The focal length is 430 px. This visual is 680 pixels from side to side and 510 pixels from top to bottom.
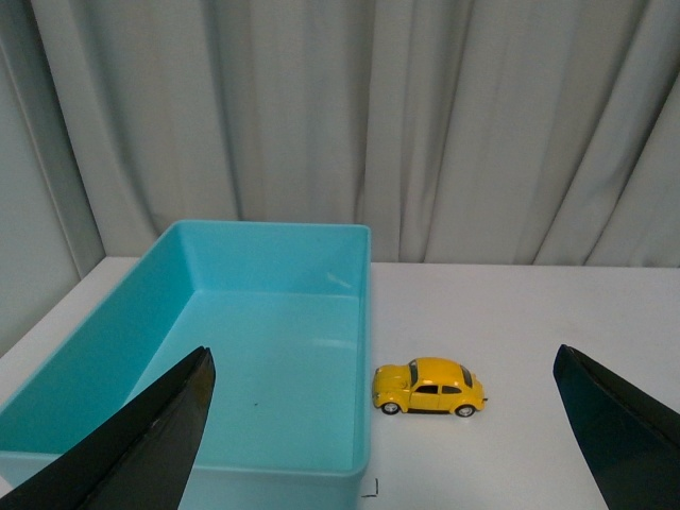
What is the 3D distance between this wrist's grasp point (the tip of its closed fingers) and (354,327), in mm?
402

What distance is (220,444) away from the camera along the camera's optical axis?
14.35 inches

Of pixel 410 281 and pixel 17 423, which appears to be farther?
pixel 410 281

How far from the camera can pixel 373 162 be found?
525mm

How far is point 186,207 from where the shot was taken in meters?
0.574

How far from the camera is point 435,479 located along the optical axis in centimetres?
34.3

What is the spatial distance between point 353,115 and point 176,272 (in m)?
0.285

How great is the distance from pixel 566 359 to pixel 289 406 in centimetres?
33.9

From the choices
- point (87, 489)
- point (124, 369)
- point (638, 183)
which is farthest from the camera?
point (638, 183)

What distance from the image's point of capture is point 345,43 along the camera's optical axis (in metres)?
0.466

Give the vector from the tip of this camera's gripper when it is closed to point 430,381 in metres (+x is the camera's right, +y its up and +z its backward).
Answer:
(0.072, -0.086, -0.276)

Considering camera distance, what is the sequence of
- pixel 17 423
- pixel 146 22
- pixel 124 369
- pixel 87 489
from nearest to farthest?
pixel 87 489
pixel 17 423
pixel 124 369
pixel 146 22

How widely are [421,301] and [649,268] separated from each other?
364mm

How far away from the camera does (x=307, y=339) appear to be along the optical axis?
1.583 feet

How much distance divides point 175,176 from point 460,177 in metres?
0.374

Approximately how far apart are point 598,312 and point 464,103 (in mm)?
312

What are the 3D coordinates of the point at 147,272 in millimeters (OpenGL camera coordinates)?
(-205, -12, -451)

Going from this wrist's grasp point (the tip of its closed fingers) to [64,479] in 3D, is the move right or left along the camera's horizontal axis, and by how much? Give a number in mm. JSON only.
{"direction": "left", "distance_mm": 49}

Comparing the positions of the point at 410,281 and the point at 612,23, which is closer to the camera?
the point at 612,23

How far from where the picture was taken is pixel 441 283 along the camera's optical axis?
590mm

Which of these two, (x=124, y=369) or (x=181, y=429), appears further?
(x=124, y=369)

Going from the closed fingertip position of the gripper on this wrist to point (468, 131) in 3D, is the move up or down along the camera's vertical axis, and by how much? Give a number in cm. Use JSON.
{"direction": "up", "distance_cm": 17.4}

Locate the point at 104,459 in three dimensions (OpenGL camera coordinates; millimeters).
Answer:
(-36, -30, -64)

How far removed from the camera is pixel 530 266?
2.058 feet

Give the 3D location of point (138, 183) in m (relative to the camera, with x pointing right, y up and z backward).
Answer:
(-0.274, 0.106, -0.575)

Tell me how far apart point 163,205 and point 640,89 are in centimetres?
61.0

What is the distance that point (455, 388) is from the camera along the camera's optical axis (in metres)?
0.378
